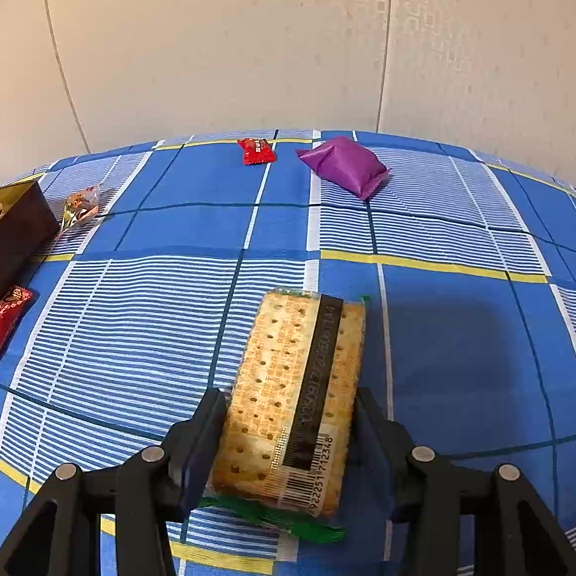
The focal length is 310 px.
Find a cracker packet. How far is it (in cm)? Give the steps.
Position in the image: (293, 380)
Edges: (232, 389), (354, 412)
Span in pixels = √((354 - 232)² + (412 - 389)²) = 124 px
Physical span ≈ 4.6 cm
Depth = focal length · physical span / span in pixels = 310 · 4.6 / 124 = 11.5 cm
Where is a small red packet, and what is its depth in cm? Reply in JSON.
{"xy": [257, 151], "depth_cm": 23.6}
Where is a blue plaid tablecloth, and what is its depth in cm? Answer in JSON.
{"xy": [468, 365], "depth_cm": 13.1}
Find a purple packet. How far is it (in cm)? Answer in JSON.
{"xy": [343, 166], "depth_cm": 19.5}
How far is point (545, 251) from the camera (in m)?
0.176
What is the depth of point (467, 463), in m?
0.104
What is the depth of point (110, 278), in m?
0.173
